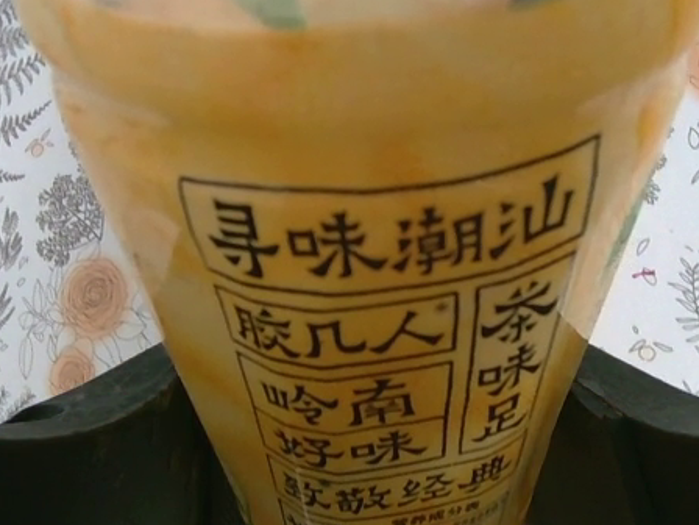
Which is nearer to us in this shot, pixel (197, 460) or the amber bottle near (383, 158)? amber bottle near (383, 158)
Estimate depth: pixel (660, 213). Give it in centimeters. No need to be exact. 24
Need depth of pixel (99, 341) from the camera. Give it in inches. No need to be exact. 12
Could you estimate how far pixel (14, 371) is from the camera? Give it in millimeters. 327
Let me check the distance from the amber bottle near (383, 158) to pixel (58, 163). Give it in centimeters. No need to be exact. 33
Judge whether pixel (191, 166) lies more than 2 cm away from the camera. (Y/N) Y.
